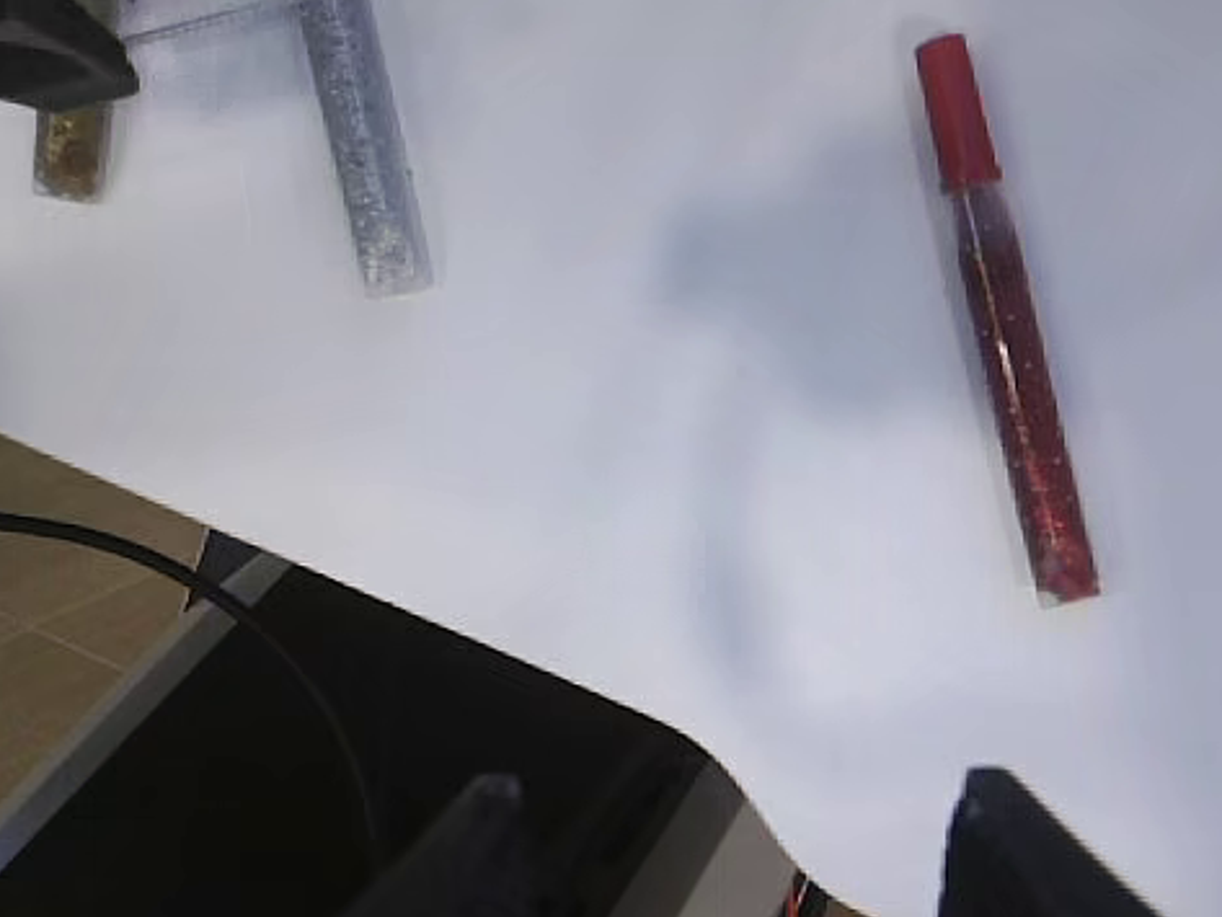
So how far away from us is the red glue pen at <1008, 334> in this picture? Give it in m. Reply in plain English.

The camera is separated from the red glue pen at <1008, 334> by 0.286 m.

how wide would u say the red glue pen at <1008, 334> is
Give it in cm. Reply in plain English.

The real width of the red glue pen at <1008, 334> is roughly 1.5 cm.

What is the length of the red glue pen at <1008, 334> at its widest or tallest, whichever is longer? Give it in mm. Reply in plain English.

The object referred to as the red glue pen at <1008, 334> is roughly 129 mm long.

